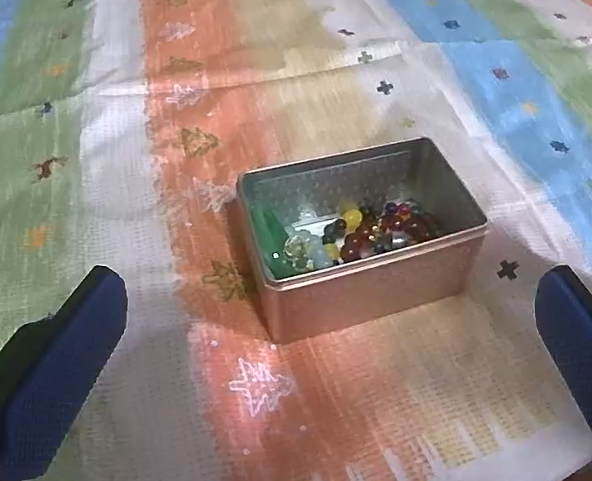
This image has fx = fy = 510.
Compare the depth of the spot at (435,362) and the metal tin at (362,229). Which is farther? Probably the metal tin at (362,229).
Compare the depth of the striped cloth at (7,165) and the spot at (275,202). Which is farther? Probably the striped cloth at (7,165).
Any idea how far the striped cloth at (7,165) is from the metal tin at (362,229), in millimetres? It's about 320 millimetres.
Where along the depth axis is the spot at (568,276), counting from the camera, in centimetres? Depth: 10.1 centimetres.
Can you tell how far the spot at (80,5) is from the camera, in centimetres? Maybe 58.8 centimetres.
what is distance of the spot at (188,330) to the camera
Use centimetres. Depth: 31.4 centimetres.
